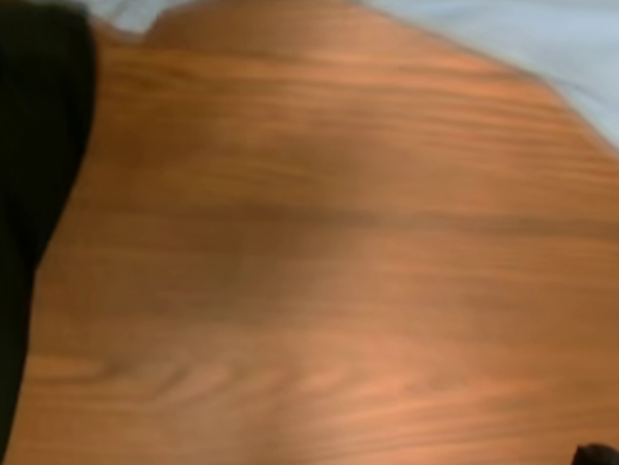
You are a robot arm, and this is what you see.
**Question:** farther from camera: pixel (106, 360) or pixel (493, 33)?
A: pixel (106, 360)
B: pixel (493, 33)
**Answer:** A

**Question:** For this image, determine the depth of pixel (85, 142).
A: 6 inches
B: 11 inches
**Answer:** B

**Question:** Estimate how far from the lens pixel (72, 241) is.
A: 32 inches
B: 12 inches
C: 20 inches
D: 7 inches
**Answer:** B

